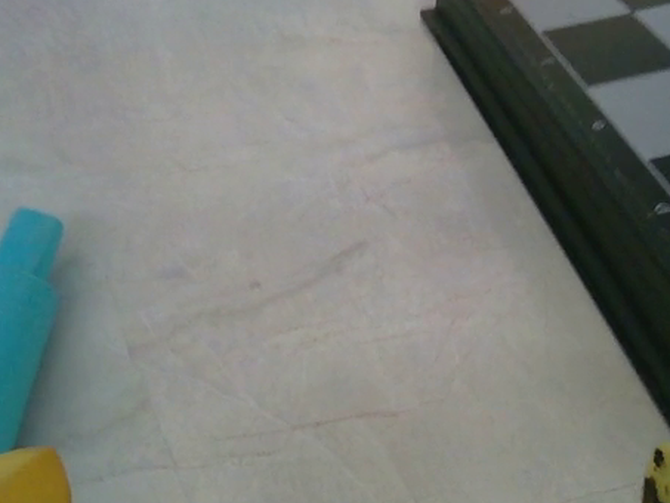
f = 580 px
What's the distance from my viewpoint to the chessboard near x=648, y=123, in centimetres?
~19.3 centimetres
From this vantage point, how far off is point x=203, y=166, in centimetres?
~26.2 centimetres
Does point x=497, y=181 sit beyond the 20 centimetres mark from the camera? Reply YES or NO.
YES
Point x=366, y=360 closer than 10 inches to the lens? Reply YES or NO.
YES
